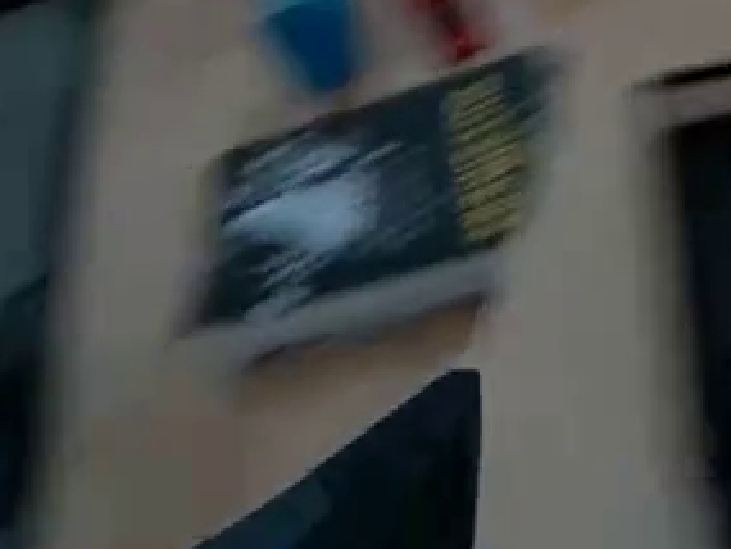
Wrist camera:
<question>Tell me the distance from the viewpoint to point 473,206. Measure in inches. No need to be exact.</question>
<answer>about 17 inches</answer>
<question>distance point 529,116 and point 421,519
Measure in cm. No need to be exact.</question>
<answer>about 41 centimeters</answer>
